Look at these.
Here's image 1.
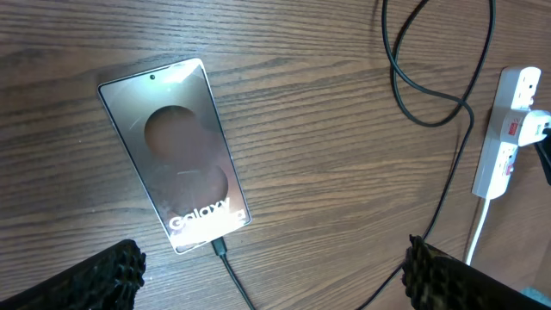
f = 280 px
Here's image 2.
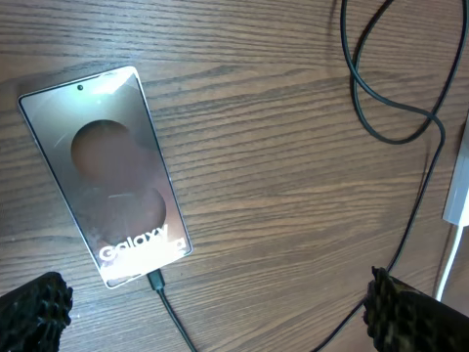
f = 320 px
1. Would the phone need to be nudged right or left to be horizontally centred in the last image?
right
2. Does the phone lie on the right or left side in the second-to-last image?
left
